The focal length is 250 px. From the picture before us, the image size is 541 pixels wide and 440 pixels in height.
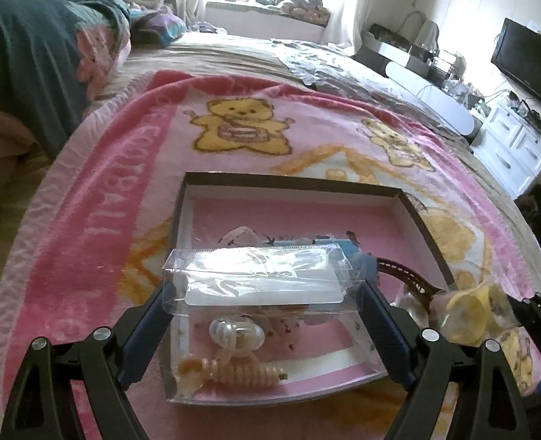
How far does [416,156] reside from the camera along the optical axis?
0.528m

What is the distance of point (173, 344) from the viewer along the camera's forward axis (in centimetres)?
15.8

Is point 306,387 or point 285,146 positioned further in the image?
point 285,146

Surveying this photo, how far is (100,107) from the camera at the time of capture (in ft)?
1.089

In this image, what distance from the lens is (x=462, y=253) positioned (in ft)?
1.079

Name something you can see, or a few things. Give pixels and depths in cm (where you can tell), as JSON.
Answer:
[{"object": "clear packet", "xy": [262, 280]}, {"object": "tray", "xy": [373, 220], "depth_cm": 32.6}]

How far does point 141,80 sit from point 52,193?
34.4 centimetres

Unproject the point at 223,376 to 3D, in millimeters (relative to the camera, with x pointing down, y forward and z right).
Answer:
(114, 154, -34)

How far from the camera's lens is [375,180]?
0.405 m

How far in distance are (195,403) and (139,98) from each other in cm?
48.4

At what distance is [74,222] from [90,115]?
0.649 feet

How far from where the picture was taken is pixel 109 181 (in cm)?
27.3

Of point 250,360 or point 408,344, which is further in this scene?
point 250,360

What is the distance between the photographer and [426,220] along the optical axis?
0.364m

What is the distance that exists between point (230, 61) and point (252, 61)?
86 mm

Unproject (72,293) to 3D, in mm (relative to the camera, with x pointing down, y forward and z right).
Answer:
(71, 175, -189)

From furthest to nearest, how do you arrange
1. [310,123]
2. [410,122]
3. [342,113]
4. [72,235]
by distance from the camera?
[410,122] > [342,113] > [310,123] > [72,235]

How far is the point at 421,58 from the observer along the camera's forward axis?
170.7 centimetres
